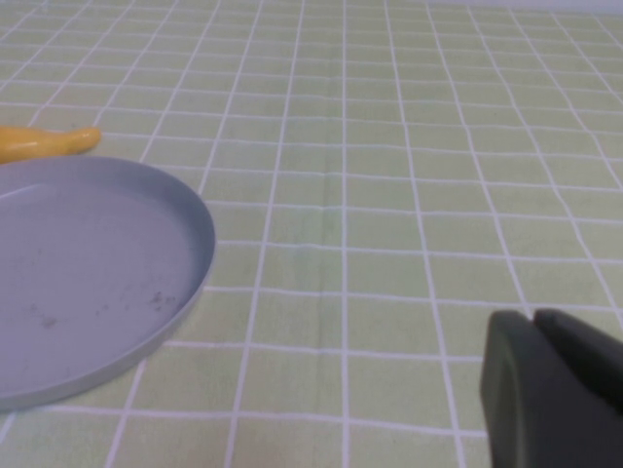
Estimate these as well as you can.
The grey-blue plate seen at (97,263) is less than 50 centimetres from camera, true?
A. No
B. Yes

B. Yes

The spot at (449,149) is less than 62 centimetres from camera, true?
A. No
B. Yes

B. Yes

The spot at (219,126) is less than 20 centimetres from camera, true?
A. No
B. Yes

A. No

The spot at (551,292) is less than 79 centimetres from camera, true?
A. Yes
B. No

A. Yes

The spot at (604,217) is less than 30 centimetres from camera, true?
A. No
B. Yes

A. No

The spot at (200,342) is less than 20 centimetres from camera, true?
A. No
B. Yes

A. No

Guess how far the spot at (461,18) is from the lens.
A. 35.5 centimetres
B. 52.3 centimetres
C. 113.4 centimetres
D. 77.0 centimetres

D. 77.0 centimetres

